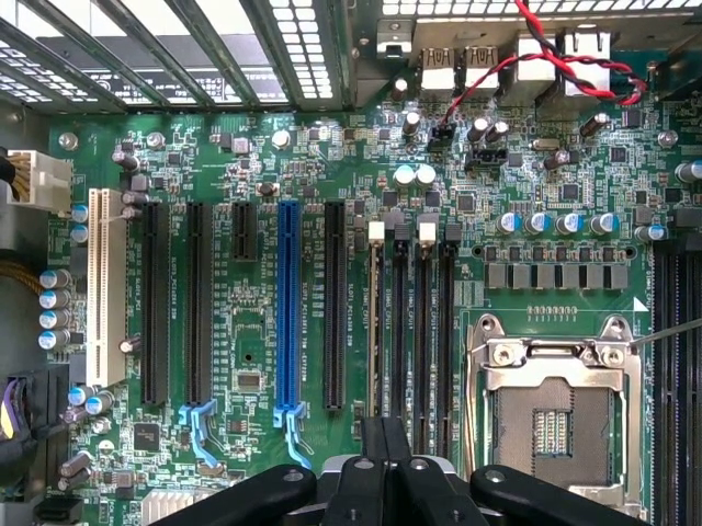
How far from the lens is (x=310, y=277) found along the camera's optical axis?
196 mm

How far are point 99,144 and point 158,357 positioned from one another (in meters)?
0.104

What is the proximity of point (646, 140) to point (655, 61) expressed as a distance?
0.032 meters

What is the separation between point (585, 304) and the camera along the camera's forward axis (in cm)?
19.0

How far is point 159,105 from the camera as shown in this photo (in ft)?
0.635

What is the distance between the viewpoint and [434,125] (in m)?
0.193

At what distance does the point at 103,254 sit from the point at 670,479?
264mm

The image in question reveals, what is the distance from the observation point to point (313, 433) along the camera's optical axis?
195mm

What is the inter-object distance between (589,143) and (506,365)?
0.106 m

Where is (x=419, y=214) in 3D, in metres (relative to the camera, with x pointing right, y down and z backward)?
(0.031, -0.024, -0.194)

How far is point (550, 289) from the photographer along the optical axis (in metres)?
0.191

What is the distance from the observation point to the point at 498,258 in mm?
192

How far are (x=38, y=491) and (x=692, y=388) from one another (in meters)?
0.286

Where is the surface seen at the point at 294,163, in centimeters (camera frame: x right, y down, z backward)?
(-2.5, -4.8, -19.7)

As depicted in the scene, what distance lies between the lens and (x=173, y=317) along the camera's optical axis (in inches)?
7.78

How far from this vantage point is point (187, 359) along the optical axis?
7.62 inches

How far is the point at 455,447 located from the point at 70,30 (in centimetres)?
21.2

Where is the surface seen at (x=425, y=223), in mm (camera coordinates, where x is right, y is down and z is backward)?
(33, -20, -190)
